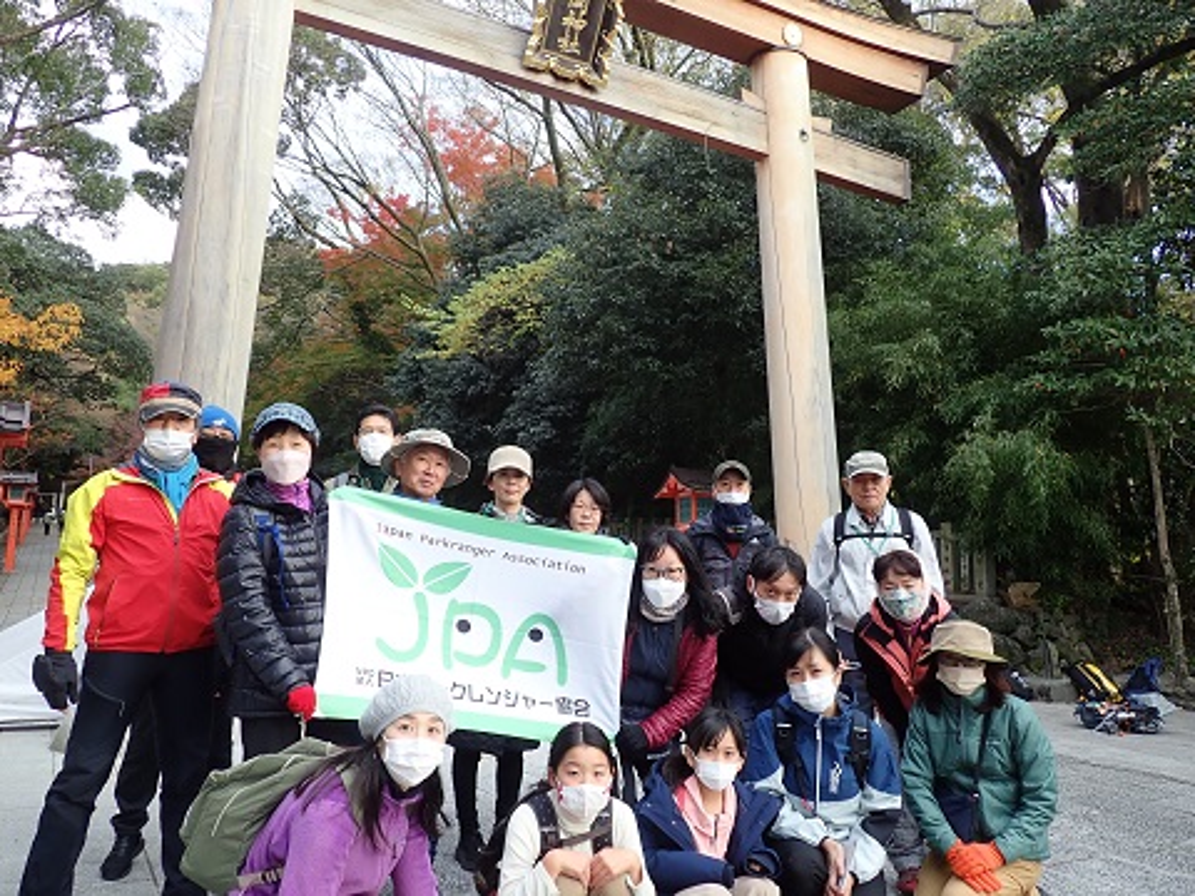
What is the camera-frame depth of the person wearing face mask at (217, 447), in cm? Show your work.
Edges: (218, 405), (216, 474)
Real size parallel to the image plane ≈ 27.2 cm
Size in the image = sqrt((218 - 216)^2 + (474 - 405)^2) = 69 px
Focal length ≈ 890 px
Distance from the camera = focal length * real size / size in the image = 890 * 27.2 / 69 = 350.8 cm
